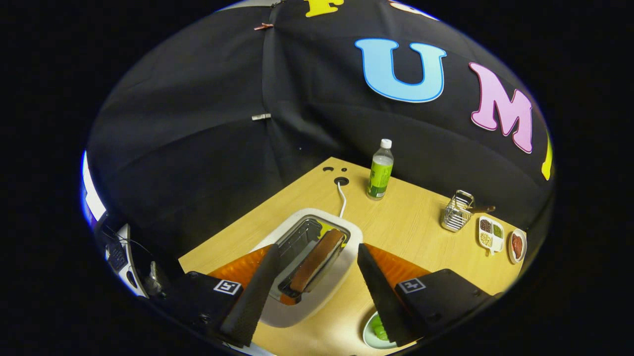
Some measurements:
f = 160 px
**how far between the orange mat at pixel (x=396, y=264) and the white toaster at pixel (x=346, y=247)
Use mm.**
110 mm.

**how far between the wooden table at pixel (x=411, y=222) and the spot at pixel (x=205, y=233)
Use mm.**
997 mm.

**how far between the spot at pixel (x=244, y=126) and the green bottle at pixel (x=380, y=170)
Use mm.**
685 mm.

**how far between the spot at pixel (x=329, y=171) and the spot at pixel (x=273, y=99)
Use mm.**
536 mm.

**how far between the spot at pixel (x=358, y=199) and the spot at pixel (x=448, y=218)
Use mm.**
314 mm.

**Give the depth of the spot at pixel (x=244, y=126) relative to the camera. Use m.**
0.709 m.

